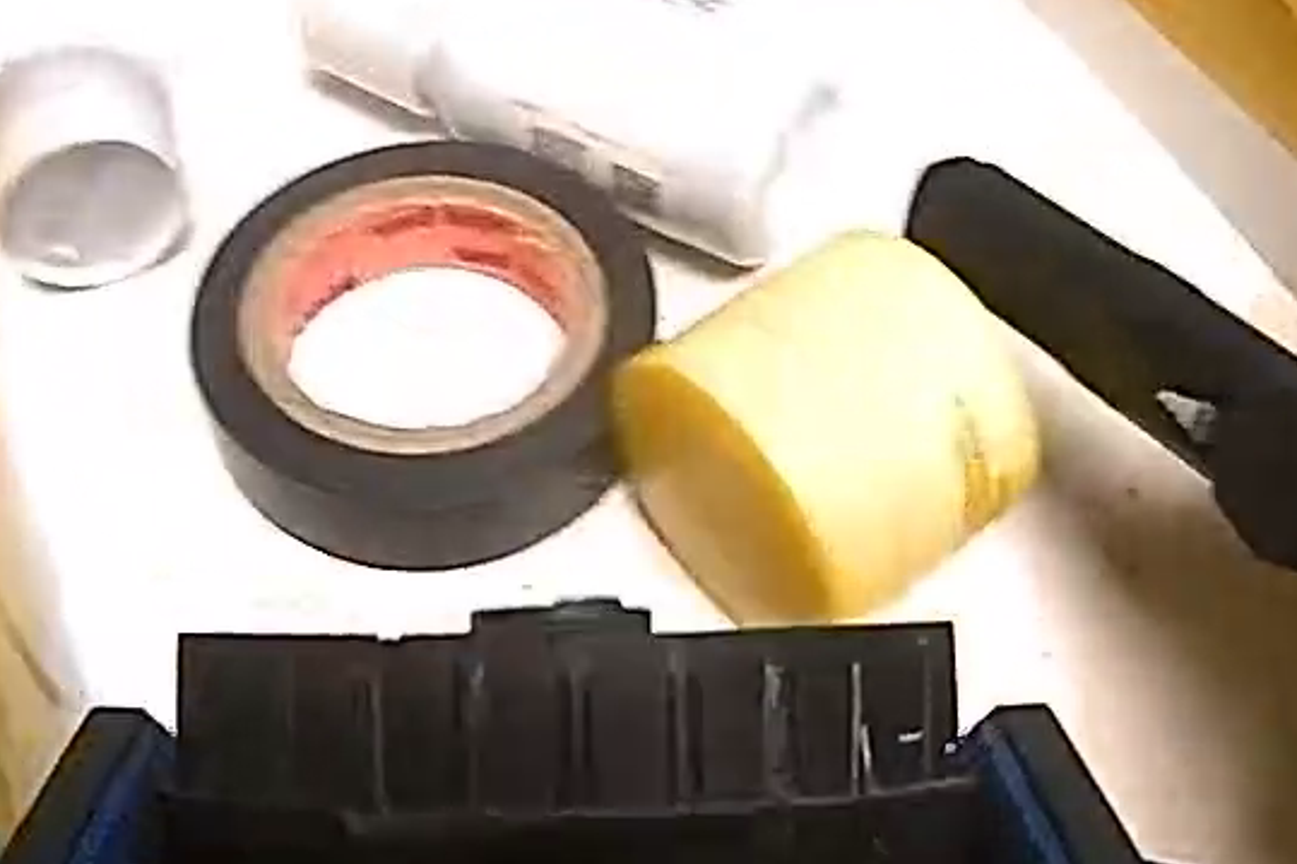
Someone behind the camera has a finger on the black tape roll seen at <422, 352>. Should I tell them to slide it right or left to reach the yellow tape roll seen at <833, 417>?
Right.
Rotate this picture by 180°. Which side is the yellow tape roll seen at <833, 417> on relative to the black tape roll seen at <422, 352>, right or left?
Left.
